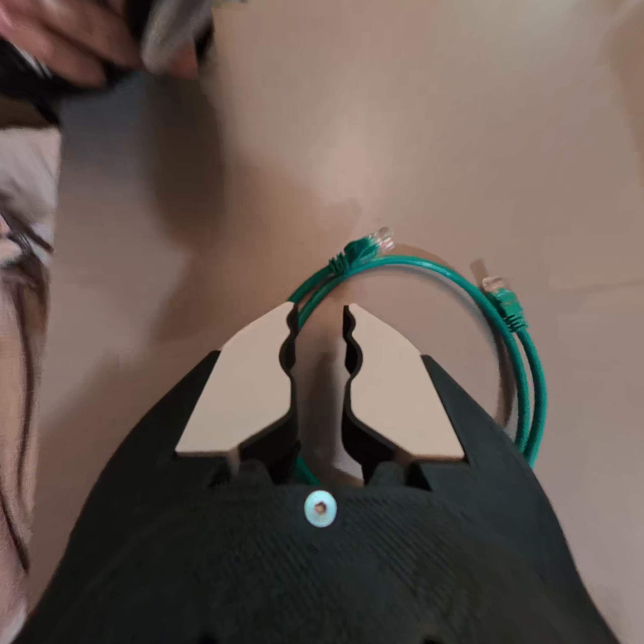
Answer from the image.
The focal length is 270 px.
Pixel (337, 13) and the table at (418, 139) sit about 11.9 cm from each other.
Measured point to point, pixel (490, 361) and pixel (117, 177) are 26.6 cm apart.
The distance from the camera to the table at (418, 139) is 20.6 cm.
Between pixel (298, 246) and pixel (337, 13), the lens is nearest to pixel (298, 246).
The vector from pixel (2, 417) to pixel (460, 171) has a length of 37.6 cm.
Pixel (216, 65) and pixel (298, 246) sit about 14.1 cm from each other.
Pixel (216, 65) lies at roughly 18.7 cm from the camera.
